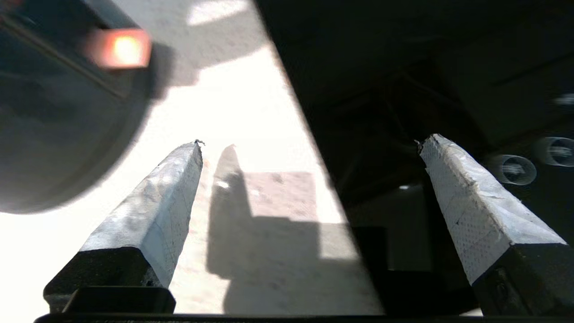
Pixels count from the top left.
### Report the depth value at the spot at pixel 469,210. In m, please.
The spot at pixel 469,210 sits about 0.070 m away.

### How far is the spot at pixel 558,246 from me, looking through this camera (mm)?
Estimated at 56 mm.

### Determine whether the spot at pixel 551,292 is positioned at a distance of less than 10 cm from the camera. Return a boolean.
true

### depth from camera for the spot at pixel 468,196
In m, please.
That's 0.070 m.

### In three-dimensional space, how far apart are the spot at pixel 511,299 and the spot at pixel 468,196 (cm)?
Around 2.3 cm, point to point.

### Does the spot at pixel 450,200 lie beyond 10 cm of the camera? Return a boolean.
false

